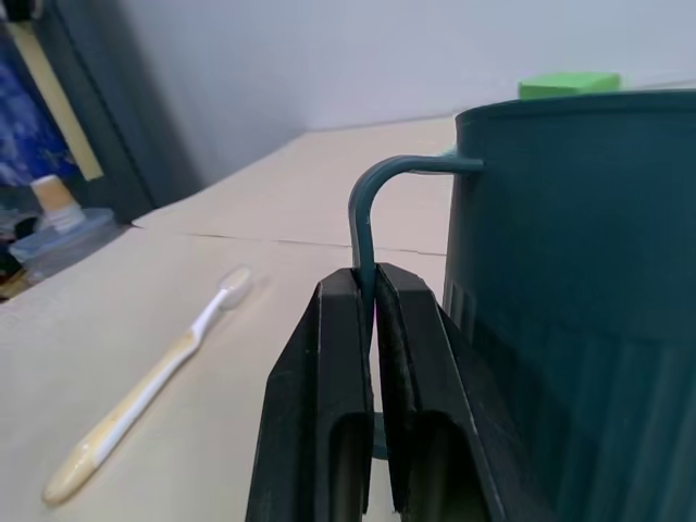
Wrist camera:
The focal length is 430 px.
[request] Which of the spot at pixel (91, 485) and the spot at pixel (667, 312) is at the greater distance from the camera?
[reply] the spot at pixel (91, 485)
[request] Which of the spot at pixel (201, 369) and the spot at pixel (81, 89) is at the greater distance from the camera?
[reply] the spot at pixel (81, 89)
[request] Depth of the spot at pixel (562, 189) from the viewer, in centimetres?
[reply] approximately 7.9 centimetres
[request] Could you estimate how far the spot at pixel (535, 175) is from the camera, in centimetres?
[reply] approximately 8.1 centimetres
